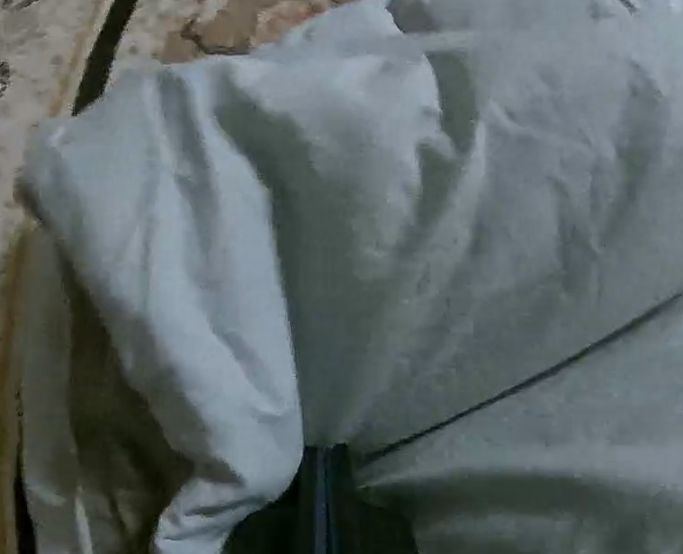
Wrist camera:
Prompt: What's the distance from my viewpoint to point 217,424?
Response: 9.8 cm

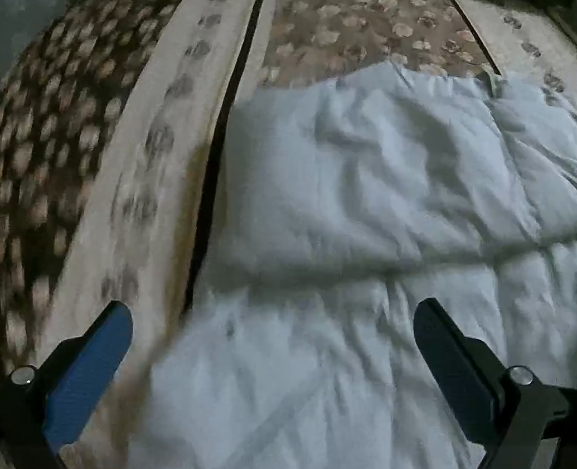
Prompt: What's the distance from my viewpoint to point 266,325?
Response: 27.2 cm

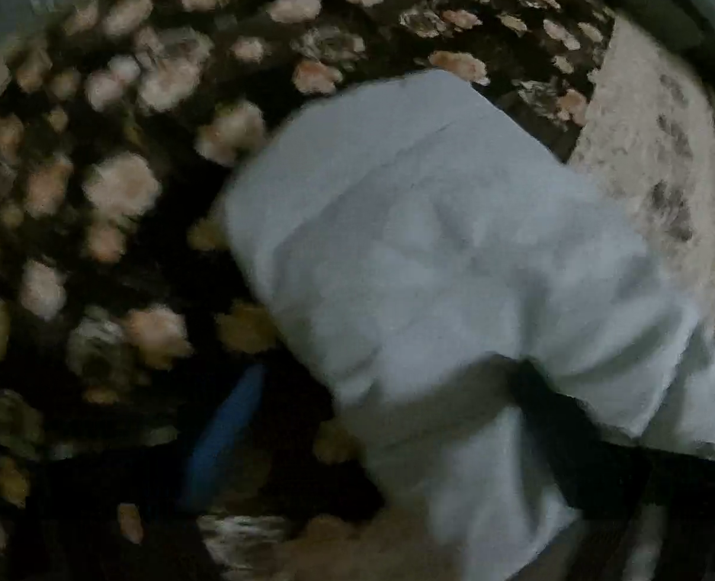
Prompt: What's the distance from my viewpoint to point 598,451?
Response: 6.8 cm

